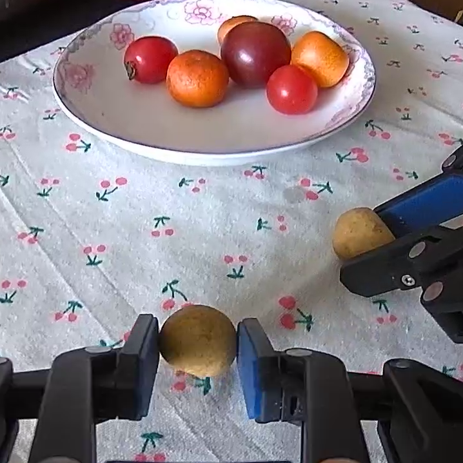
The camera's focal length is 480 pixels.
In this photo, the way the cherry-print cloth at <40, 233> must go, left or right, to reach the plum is right.
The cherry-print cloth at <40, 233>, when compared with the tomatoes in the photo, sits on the left.
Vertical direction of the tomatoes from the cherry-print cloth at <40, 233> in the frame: up
